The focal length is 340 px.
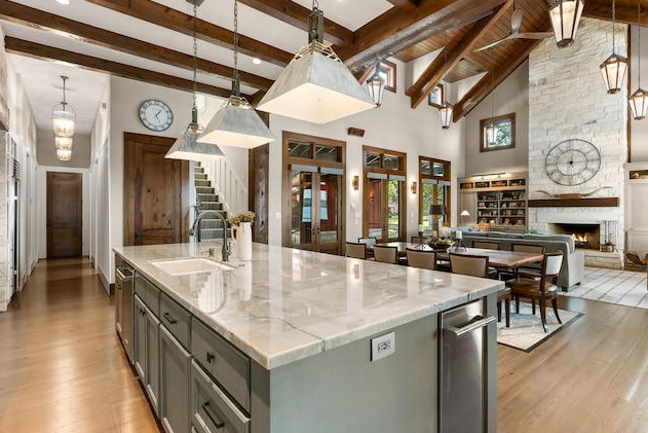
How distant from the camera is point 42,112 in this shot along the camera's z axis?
795 cm

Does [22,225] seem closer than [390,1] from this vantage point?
No

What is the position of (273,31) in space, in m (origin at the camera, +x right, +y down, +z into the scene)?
(-0.67, -2.47, 4.53)

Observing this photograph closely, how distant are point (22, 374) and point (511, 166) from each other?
1169 cm

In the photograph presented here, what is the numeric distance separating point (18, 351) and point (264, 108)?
11.4ft

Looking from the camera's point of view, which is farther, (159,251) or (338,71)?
(159,251)

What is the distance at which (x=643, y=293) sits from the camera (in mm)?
5518

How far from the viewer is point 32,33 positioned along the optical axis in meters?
4.29

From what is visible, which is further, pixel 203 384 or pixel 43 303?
pixel 43 303

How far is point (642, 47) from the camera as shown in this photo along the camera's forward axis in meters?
7.92

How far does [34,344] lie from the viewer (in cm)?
353

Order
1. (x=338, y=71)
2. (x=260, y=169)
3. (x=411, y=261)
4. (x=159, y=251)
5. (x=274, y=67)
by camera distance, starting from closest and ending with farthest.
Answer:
(x=338, y=71) → (x=159, y=251) → (x=411, y=261) → (x=274, y=67) → (x=260, y=169)

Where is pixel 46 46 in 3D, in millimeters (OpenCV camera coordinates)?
(-3739, -2287, 4592)

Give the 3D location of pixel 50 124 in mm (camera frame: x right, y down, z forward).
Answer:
(-7286, -2440, 9082)

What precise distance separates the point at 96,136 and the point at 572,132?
11876mm

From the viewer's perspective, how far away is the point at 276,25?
4.39 meters

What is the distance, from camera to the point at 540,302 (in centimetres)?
388

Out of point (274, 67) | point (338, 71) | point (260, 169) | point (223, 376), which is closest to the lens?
point (223, 376)

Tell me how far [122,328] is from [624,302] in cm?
657

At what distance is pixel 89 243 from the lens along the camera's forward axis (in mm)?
9454

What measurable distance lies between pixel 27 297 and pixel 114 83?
3613 millimetres

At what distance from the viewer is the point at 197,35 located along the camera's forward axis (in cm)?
417

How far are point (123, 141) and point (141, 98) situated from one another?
2.64 ft
